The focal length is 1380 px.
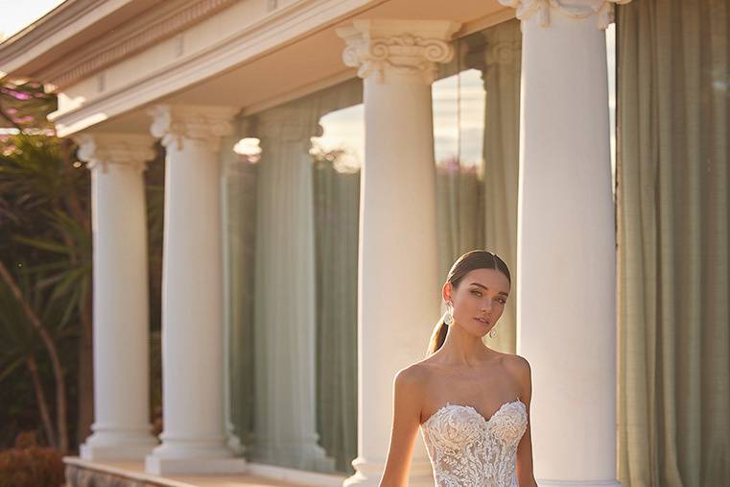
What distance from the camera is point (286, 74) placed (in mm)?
14930

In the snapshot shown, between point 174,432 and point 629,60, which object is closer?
point 629,60

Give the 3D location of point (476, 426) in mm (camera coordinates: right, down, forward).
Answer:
(459, 755, 5672)

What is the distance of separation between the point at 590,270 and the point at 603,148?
2.77ft

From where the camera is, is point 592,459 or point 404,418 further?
point 592,459

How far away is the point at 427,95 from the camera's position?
1195cm

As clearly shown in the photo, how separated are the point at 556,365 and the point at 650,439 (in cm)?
183

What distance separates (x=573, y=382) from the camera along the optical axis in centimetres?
923

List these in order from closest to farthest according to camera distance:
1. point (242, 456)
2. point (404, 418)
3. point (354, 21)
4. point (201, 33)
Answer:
point (404, 418) → point (354, 21) → point (201, 33) → point (242, 456)

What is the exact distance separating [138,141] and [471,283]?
44.7ft

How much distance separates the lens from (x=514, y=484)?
588 cm

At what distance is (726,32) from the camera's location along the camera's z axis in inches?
404

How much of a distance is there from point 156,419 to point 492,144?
12114 millimetres

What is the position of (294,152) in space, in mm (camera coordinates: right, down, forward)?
(-858, -1101, 16625)

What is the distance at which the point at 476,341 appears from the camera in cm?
575

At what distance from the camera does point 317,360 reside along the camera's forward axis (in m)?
16.0

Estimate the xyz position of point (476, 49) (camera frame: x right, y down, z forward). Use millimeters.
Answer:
(1026, -1786, 12680)

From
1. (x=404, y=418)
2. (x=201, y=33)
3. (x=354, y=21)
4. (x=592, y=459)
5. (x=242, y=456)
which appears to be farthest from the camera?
(x=242, y=456)

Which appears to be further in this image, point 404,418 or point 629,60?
point 629,60

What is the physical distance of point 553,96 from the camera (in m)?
9.42

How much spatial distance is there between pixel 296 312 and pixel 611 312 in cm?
751

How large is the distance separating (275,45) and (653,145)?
4.00 m

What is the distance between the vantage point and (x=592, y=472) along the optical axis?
926cm
